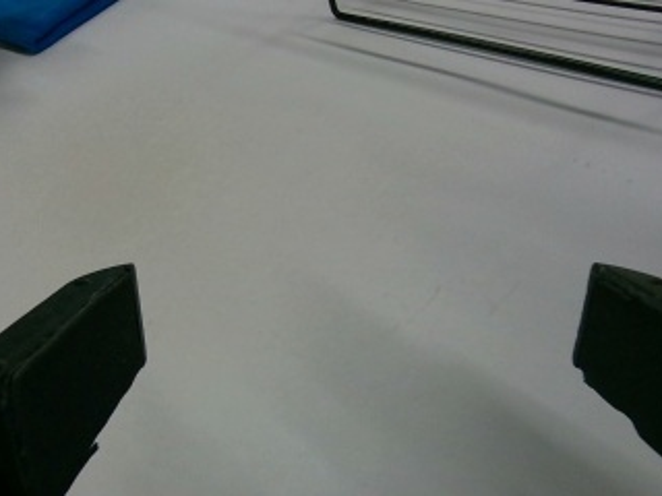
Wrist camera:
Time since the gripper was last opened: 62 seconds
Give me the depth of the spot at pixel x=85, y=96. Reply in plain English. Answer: Close to 292mm.
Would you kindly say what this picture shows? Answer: The picture shows a mostly empty pale surface seen between two dark gripper fingers, with part of a black wire rack and a blue item at the top edge.
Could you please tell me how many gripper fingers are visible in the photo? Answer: There are two gripper fingers visible.
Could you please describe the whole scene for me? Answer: A dark two-fingered gripper is held open over a plain, light-coloured surface with soft shadows across it. Part of a black wire rack is at the top right, and the corner of something blue that looks like folded cloth is at the top left. The middle of the surface is clear.
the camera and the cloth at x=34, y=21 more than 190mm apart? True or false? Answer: true
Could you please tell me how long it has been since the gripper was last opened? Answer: It has been 62 seconds since the gripper was last opened.
